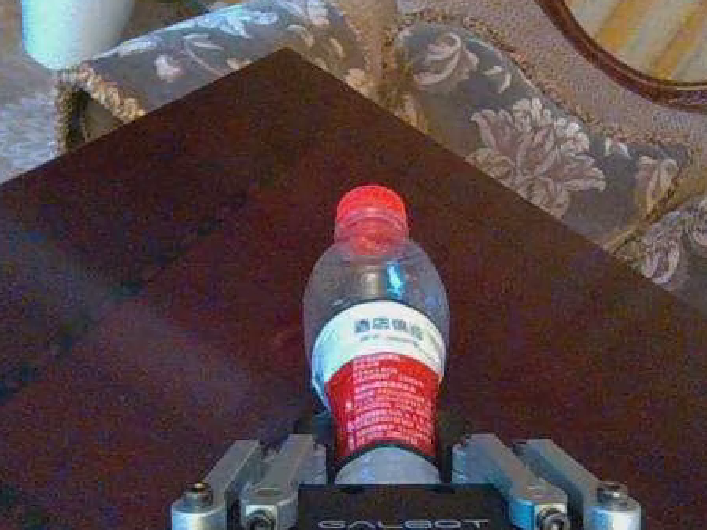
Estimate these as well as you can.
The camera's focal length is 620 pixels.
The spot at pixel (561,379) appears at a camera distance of 34.0 cm.
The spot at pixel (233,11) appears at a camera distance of 103.9 cm.
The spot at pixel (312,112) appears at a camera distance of 43.2 cm.
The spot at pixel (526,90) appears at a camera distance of 132.8 cm.
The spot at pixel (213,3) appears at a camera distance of 229.3 cm.
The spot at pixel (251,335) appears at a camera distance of 27.1 cm.
